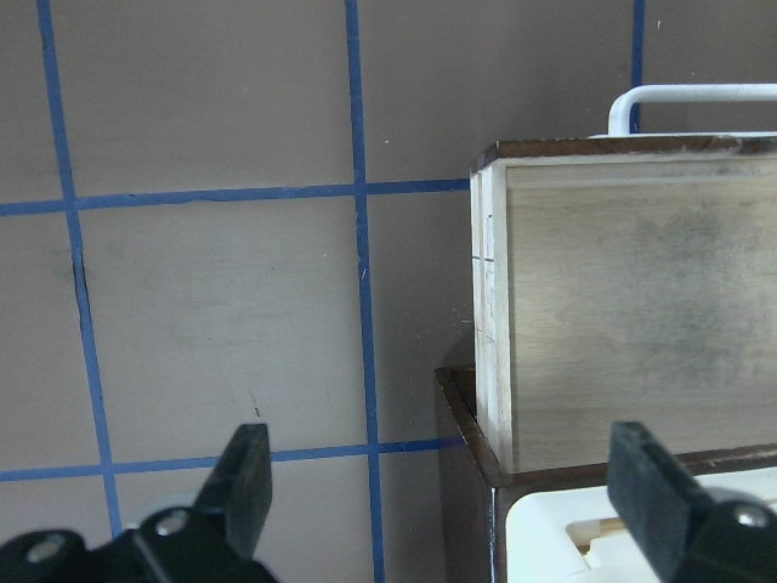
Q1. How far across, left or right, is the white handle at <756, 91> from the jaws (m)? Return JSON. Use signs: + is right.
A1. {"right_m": 0.206}

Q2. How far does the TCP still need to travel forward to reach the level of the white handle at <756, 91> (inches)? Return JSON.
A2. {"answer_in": 8.8}

